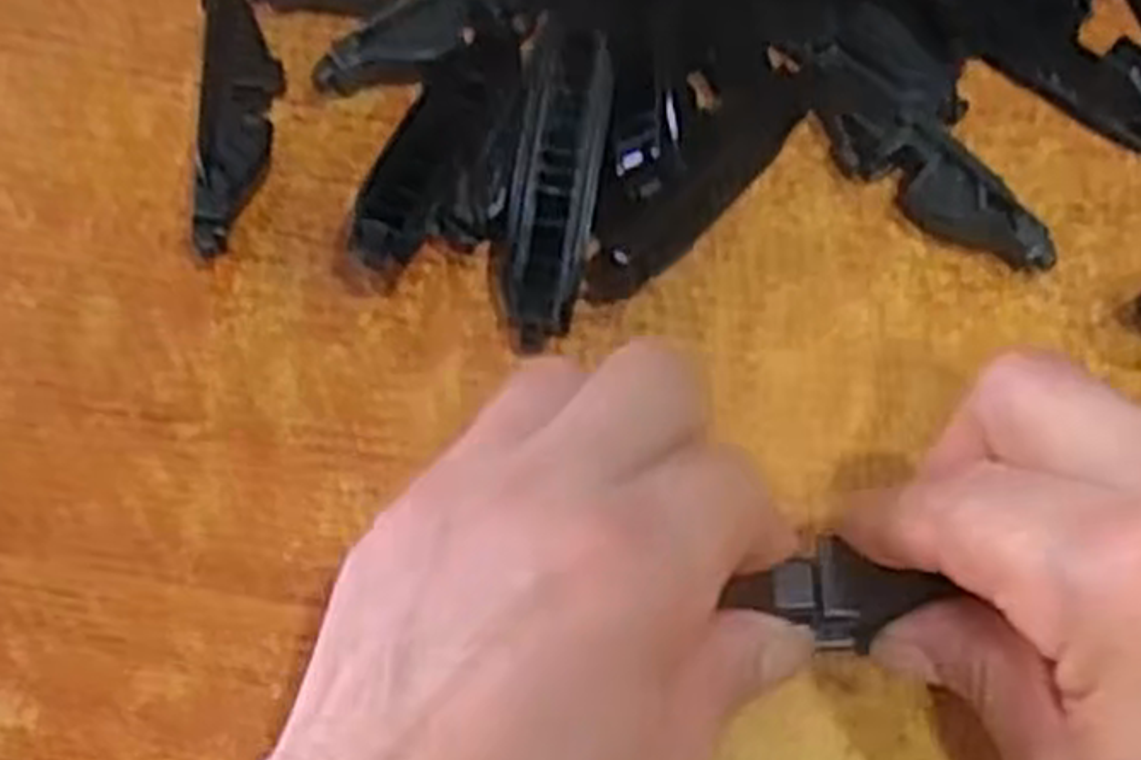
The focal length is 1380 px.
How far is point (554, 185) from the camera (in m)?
0.33
